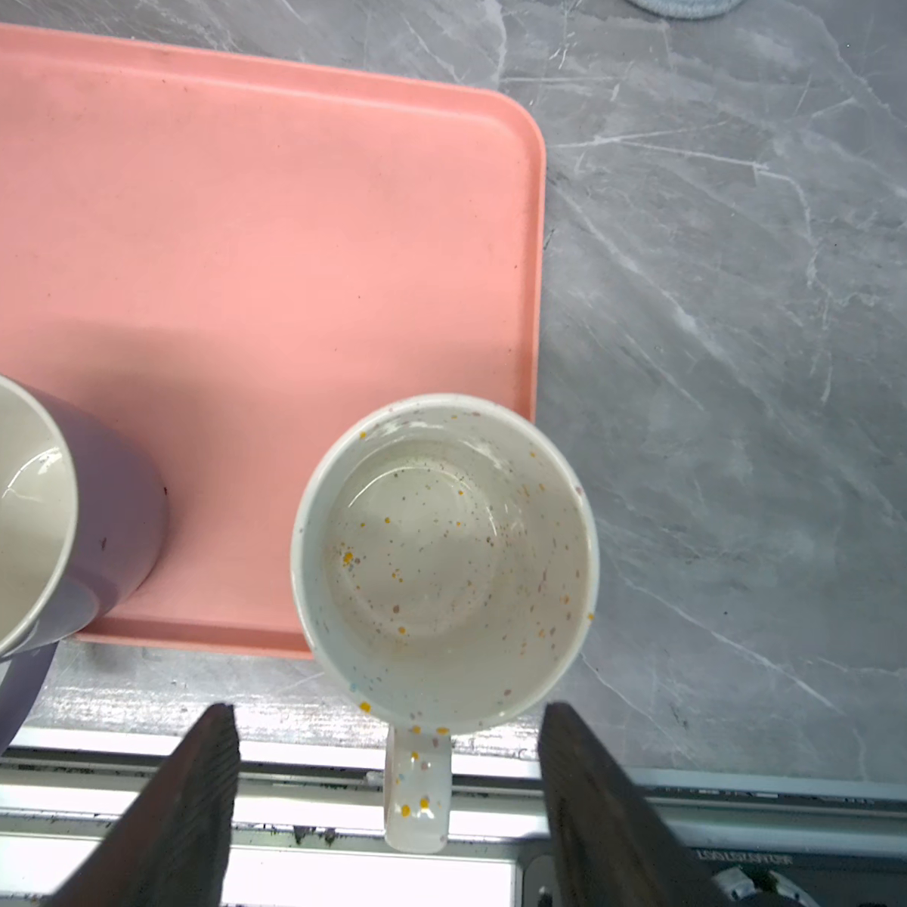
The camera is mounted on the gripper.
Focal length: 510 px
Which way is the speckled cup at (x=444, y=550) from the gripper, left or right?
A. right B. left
A
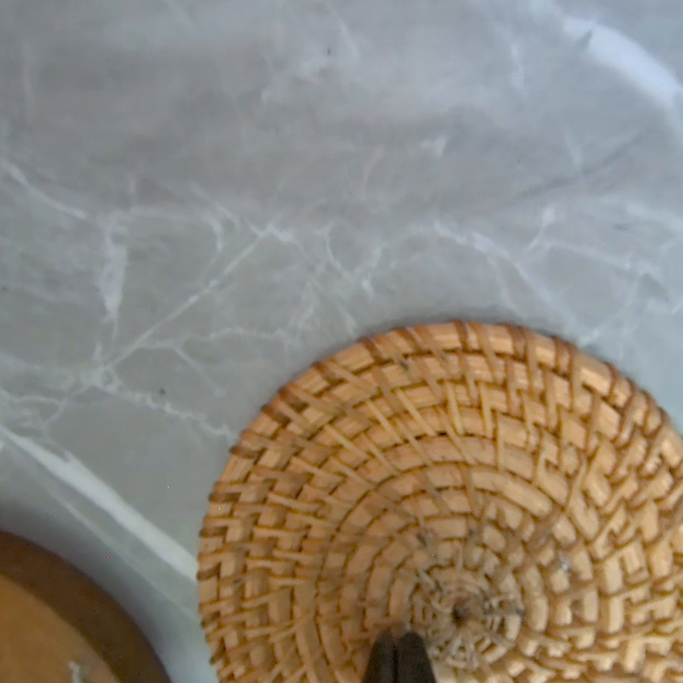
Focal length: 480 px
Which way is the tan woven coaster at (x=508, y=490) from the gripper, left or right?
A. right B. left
A
